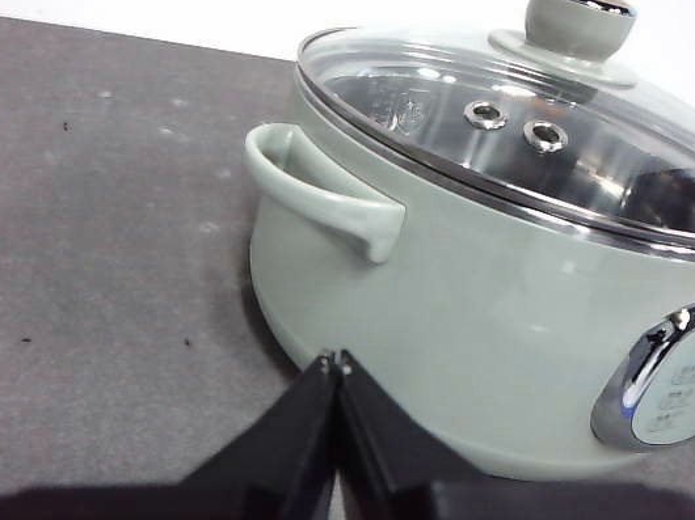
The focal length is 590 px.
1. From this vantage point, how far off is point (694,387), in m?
Around 0.224 m.
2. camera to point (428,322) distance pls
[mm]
Around 225 mm.
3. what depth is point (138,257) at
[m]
Around 0.348 m.
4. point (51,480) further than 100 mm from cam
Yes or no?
Yes.
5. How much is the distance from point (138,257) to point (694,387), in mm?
Around 284 mm.
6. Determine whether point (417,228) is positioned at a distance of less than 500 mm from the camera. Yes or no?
Yes.
